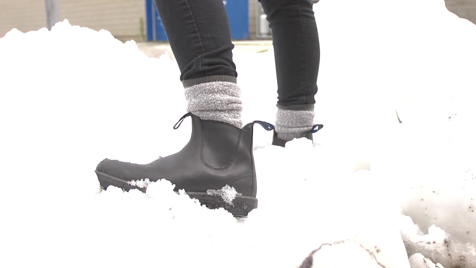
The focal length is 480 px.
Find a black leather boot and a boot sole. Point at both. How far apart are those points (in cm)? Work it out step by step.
Black leather boot: at (200, 167), depth ≈ 80.2 cm
Boot sole: at (204, 198), depth ≈ 79.9 cm
Offset across the image ≈ 5.2 cm
Depth offset = 80.2 - 79.9 = 0.3 cm
Straight-line distance = √(offset across the image² + depth offset²) = √(5.2² + 0.3²) = 5.2 cm
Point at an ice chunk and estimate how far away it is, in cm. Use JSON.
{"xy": [225, 193], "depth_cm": 79.4}
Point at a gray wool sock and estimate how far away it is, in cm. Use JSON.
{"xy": [214, 98], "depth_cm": 80.6}
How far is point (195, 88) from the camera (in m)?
0.811
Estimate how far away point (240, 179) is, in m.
0.805
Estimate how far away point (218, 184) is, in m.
0.799
